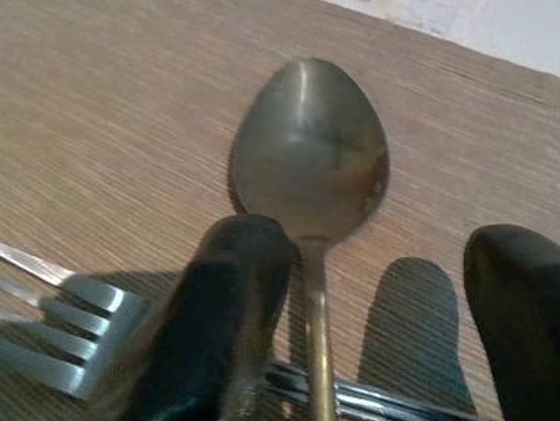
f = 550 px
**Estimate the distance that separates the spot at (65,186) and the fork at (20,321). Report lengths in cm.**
4.2 centimeters.

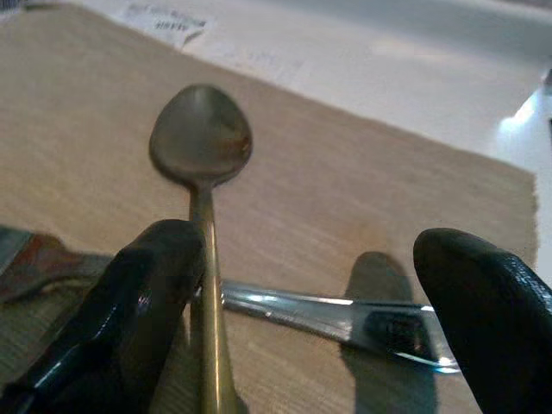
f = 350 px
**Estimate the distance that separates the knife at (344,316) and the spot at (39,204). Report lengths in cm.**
11.7 centimeters.

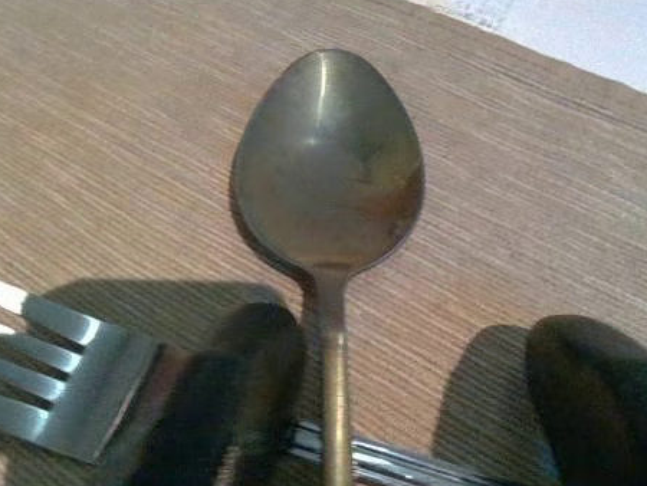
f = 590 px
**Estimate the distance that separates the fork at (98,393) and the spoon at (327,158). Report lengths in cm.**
7.0 centimeters.

